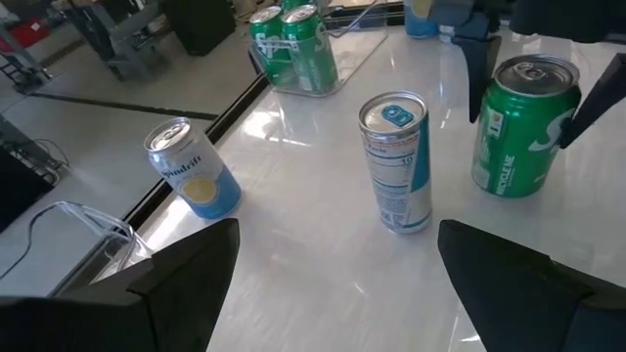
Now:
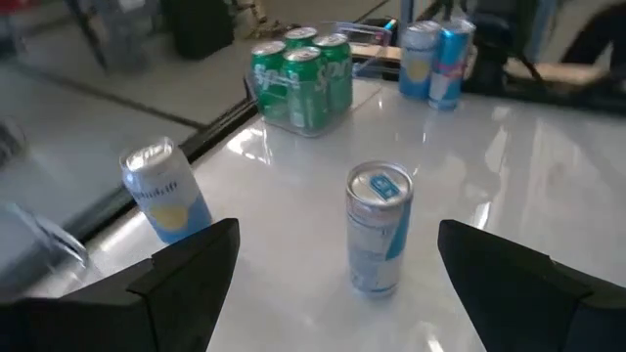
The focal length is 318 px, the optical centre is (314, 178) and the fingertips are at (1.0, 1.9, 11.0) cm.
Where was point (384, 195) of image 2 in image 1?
[398, 123]
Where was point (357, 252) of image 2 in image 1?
[382, 189]
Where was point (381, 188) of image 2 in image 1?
[395, 116]
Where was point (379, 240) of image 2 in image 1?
[401, 170]
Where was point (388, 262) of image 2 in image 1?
[415, 193]
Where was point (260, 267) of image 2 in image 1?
[294, 225]
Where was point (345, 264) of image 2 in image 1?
[375, 208]
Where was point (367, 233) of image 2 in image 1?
[387, 165]
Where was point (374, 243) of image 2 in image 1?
[396, 175]
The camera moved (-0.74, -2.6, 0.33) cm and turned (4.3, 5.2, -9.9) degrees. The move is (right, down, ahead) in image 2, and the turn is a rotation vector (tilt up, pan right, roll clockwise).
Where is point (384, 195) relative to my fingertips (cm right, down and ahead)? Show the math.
Match in image 1: (398, 123)
Lens distortion: small
Corrected for the turn = (398, 123) rotated by (-4.3, -5.2, 9.9) degrees = (373, 160)
Parallax in y = 160 - 195 = -35 px
Pixels from centre = 160 - 178 = -18 px
Depth = (focal length * move down - pixels from centre * move ahead) / parallax = (318 * (-2.6) - (-18) * 0.33) / (-35) = (-826.8 - (-5.94)) / (-35) = -820.86 / (-35) = 23.5 cm
Right of the camera = (x - centre x) * depth / focal length = (384 - 314) * 23.5 / 318 = 5.2 cm
Down from the camera = (y - centre y) * depth / focal length = (195 - 178) * 23.5 / 318 = 1.3 cm
Offset = (right, down, depth) - fingertips = (5.2, 1.3, 23.5) - (1.0, 1.9, 11.0) = (4.2, -0.6, 12.5) cm
Between the fingers? no
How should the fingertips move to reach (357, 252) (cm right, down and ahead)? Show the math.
Match in image 1: (382, 189)
Lens distortion: small
Corrected for the turn = (382, 189) rotated by (-4.3, -5.2, 9.9) degrees = (348, 222)
Parallax in y = 222 - 252 = -30 px
Pixels from centre = 222 - 178 = 44 px
Depth = (focal length * move down - pixels from centre * move ahead) / parallax = (318 * (-2.6) - 44 * 0.33) / (-30) = (-826.8 - 14.52) / (-30) = -841.32 / (-30) = 28.0 cm
Right of the camera = (x - centre x) * depth / focal length = (357 - 314) * 28.0 / 318 = 3.8 cm
Down from the camera = (y - centre y) * depth / focal length = (252 - 178) * 28.0 / 318 = 6.5 cm
Offset = (right, down, depth) - fingertips = (3.8, 6.5, 28.0) - (1.0, 1.9, 11.0) = (2.8, 4.6, 17.0) cm
Between the fingers? no
